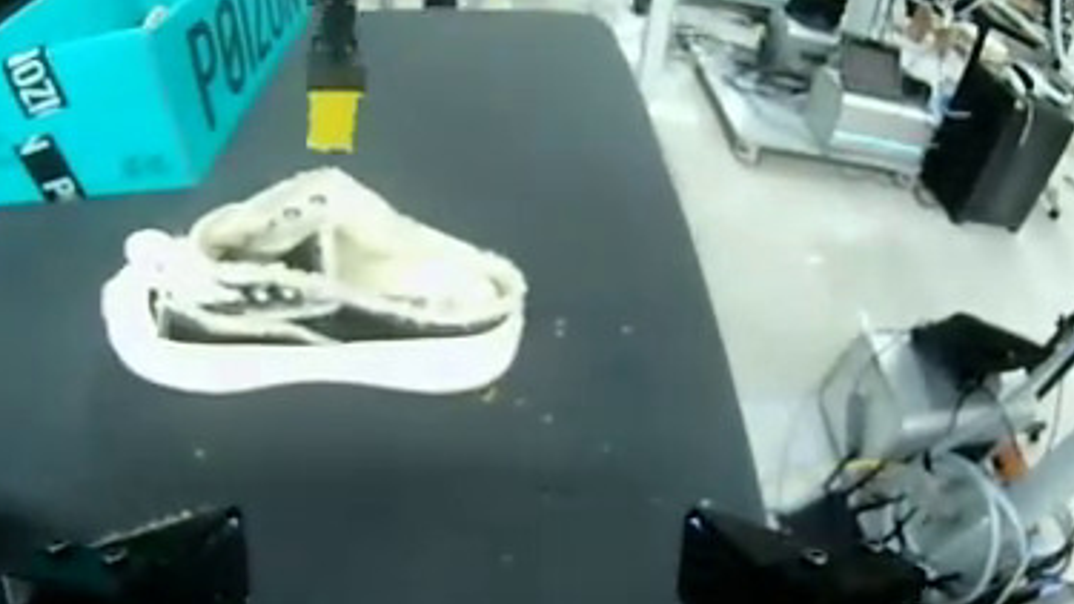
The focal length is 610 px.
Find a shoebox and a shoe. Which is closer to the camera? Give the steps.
Shoebox: pixel (115, 84), depth: about 40.3 cm
Shoe: pixel (307, 279), depth: about 29.4 cm
Compare the depths: 29.4 < 40.3
Closer to the camera: shoe
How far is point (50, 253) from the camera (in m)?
0.443
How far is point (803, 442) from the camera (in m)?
1.008
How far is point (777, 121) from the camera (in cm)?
178.6
